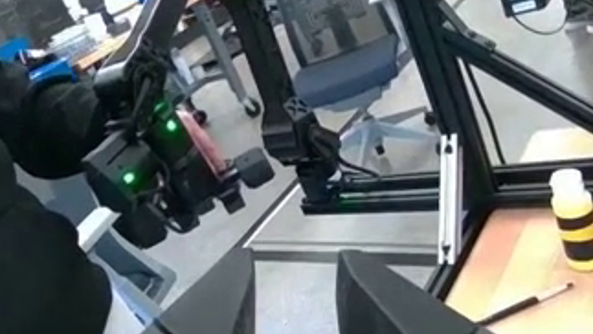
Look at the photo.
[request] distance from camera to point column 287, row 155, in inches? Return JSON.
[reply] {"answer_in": 33.8}
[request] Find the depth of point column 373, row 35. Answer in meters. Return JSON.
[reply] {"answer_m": 2.996}
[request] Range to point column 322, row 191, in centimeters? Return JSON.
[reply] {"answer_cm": 89.7}
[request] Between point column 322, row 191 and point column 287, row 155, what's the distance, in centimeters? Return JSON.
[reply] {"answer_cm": 8.3}
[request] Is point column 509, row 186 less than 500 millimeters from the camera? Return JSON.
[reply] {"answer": false}
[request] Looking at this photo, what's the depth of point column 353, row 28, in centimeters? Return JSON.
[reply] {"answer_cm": 301.3}
